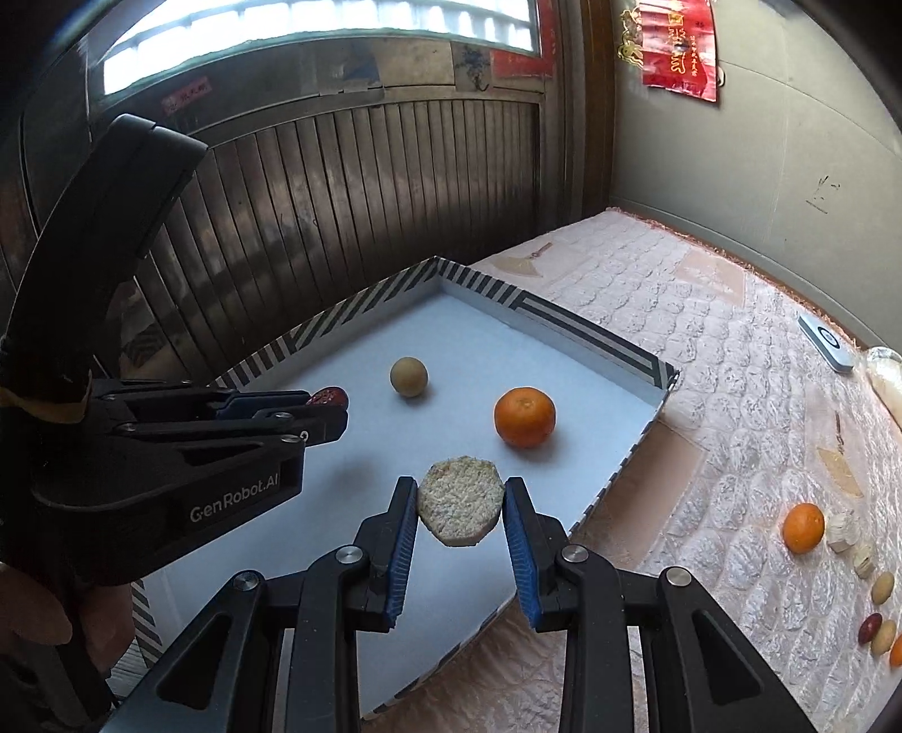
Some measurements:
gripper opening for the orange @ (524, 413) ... 33 mm
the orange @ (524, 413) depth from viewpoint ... 178 mm
